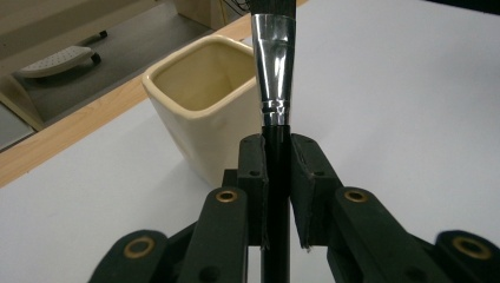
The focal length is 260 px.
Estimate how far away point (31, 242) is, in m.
0.235
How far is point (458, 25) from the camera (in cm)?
36.3
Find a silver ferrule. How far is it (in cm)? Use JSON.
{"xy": [272, 26], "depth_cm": 8.7}
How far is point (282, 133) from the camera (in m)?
0.093
